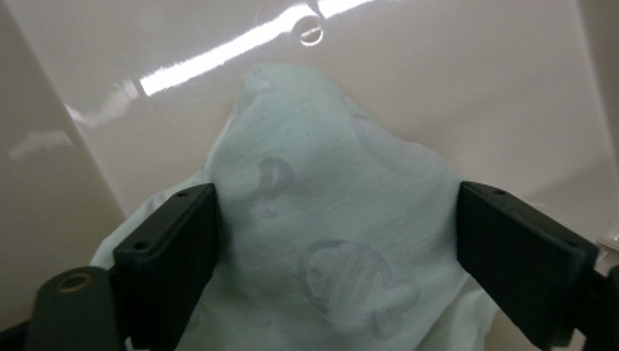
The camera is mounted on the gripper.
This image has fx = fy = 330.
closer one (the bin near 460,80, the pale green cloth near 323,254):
The pale green cloth.
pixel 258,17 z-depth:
4.2 in.
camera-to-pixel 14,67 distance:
4.0 in.
